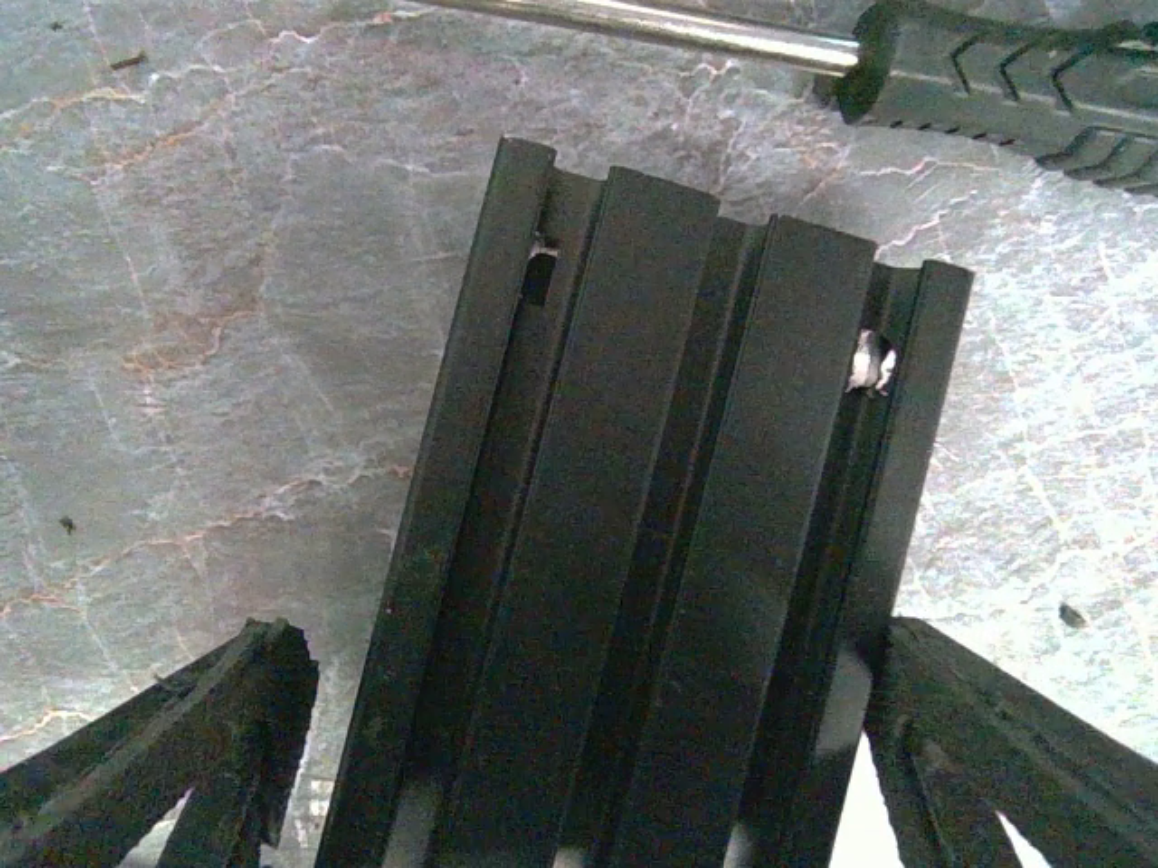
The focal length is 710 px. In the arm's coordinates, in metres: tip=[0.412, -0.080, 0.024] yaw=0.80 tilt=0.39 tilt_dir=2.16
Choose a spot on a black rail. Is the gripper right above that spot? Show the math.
Black rail: at (670, 509)
Spot straight below the gripper: (594, 689)
Error right in the image ≈ 0.009 m
Error up in the image ≈ 0.027 m
Image right, in the arm's axes = (cos(yaw), sin(yaw)) = (cos(0.80), sin(0.80)) = (0.697, 0.717)
Image up, in the arm's axes = (-sin(yaw), cos(yaw)) = (-0.717, 0.697)
Move = error right × image right + error up × image up = 0.009 × (0.697, 0.717) + 0.027 × (-0.717, 0.697) = (-0.013, 0.025) m
Target = tip + move = (0.412, -0.080) + (-0.013, 0.025) = (0.399, -0.055) m
Distance to move = √((-0.013)² + 0.025²) = 0.028 m
Lined up (within 0.02 m)? 0.028 ≥ 0.02, so no
